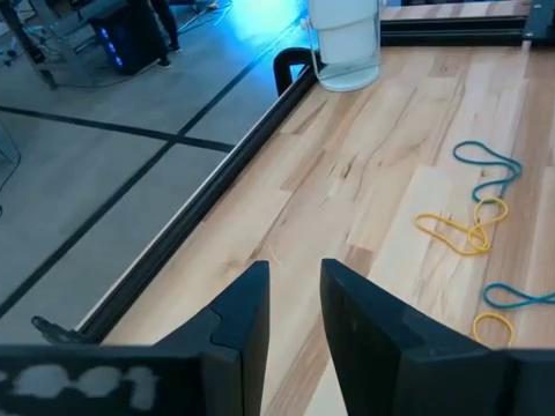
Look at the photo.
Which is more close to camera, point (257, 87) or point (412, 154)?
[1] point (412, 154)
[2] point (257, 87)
1
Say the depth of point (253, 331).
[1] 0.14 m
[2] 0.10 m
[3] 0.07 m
3
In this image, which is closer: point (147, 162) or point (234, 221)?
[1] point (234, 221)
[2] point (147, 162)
1
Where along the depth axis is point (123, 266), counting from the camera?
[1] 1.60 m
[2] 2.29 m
1
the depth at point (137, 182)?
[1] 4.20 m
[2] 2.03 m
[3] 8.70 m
2
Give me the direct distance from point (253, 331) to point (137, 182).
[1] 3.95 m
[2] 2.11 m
2
